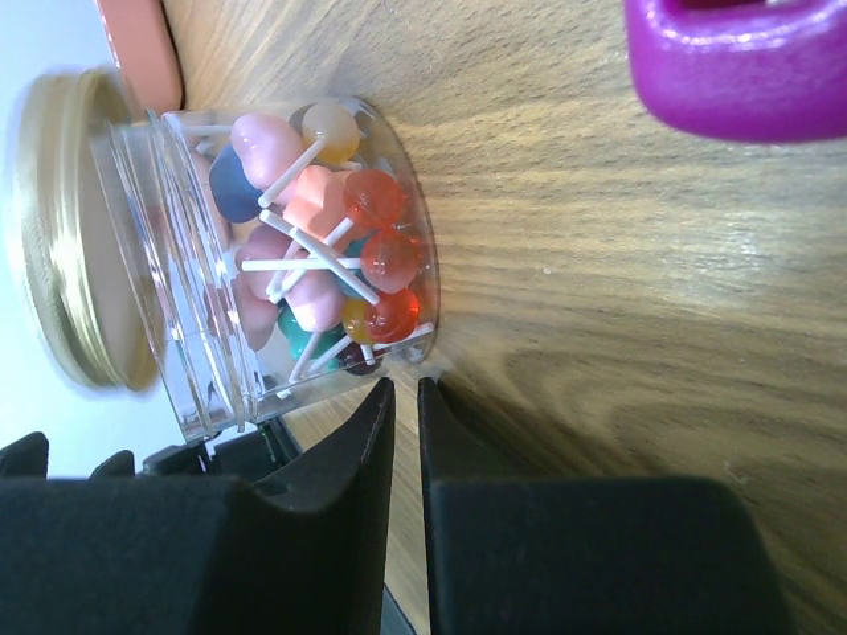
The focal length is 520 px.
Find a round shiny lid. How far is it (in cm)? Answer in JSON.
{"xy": [69, 267], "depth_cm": 9.9}
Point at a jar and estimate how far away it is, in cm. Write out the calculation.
Pixel: (271, 237)
Edge pixels: (12, 242), (437, 285)
Apparent span = √((437 - 12)² + (285 - 242)²) = 427 px
Actual span ≈ 8.7 cm
Depth = focal length × actual span / apparent span = 520 × 8.7 / 427 = 10.6 cm
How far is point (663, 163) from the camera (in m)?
0.064
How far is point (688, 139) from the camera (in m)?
0.061
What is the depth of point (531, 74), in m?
0.080
